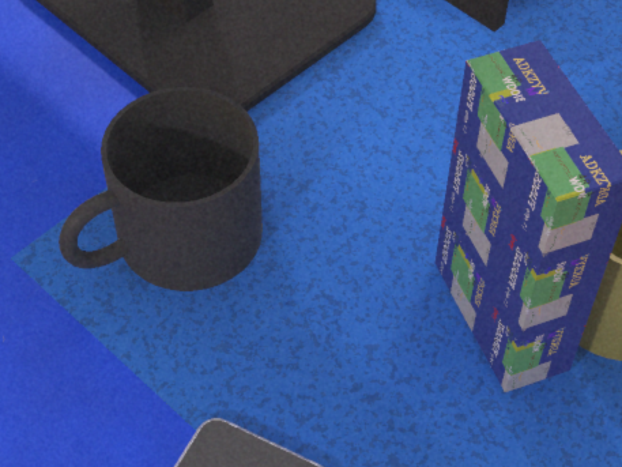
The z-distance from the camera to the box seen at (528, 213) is 54.5 cm.
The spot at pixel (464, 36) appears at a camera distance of 80.8 cm.
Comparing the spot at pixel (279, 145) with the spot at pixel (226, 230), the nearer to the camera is the spot at pixel (226, 230).
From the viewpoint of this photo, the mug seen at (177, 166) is 72.1 cm away.
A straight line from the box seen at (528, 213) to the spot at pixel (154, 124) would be 24.1 cm long.
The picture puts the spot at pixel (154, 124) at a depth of 68.5 cm.
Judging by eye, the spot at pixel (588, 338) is 65.4 cm from the camera.
